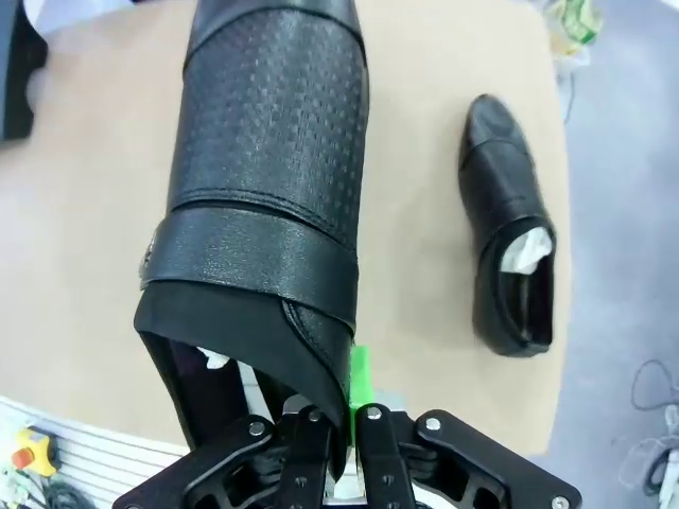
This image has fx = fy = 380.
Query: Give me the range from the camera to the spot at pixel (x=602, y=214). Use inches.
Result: 50.3 in
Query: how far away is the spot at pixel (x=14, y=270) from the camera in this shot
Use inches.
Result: 16.2 in
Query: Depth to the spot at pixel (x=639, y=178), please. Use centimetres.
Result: 127.3 cm
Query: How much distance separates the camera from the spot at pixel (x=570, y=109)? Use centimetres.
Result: 128.2 cm
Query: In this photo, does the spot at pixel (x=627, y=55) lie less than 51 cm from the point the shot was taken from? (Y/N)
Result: N
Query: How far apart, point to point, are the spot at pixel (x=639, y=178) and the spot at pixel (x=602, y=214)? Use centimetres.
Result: 29.9 cm
